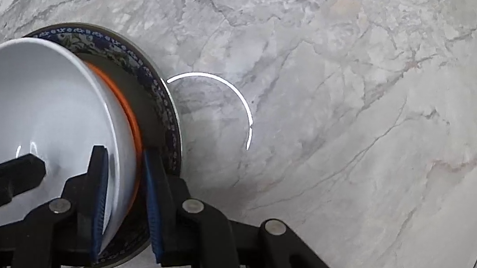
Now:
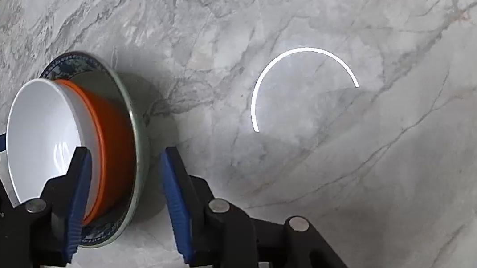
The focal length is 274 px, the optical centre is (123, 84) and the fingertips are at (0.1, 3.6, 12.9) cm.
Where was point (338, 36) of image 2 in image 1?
[335, 63]
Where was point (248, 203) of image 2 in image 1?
[254, 201]
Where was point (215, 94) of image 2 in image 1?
[225, 97]
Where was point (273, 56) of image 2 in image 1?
[283, 70]
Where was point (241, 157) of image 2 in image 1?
[249, 160]
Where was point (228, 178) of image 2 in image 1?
[235, 180]
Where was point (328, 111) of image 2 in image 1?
[325, 121]
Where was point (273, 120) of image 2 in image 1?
[280, 126]
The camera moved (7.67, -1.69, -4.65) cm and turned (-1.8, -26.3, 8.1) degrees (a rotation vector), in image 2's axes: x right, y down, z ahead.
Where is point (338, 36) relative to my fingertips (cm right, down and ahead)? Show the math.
In image 1: (335, 63)
Lens distortion: too large to triangulate
Estimated depth ≈ 11.4 cm
Right of the camera ≈ 11.8 cm
Down from the camera ≈ -2.7 cm
Offset = (right, down, depth) - fingertips = (11.8, -2.7, 11.4) - (0.1, 3.6, 12.9) = (11.7, -6.3, -1.5) cm
Between the fingers? no
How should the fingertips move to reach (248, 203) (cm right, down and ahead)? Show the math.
In image 1: (254, 201)
Lens distortion: too large to triangulate
Estimated depth ≈ 14.4 cm
Right of the camera ≈ 7.7 cm
Down from the camera ≈ 7.3 cm
Offset = (right, down, depth) - fingertips = (7.7, 7.3, 14.4) - (0.1, 3.6, 12.9) = (7.6, 3.7, 1.5) cm
Between the fingers? no
